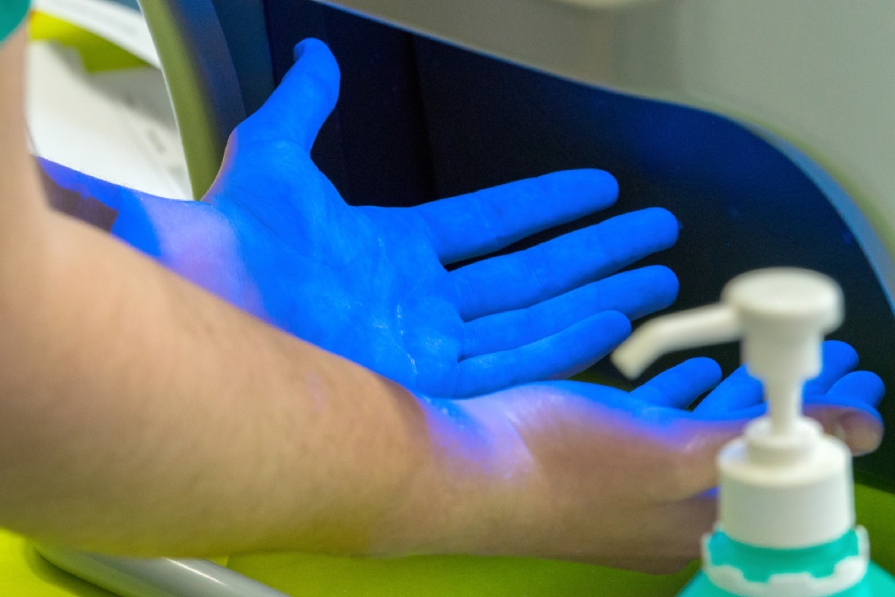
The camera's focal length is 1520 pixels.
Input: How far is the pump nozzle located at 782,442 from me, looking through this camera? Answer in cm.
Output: 41.1
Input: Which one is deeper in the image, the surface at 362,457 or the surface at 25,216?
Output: surface at 362,457
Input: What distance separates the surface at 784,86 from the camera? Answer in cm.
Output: 46.1
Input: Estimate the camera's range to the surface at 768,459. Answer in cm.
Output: 41.3
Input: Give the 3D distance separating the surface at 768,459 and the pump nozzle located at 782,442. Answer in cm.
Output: 0.6
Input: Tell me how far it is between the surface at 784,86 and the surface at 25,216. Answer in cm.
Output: 23.1
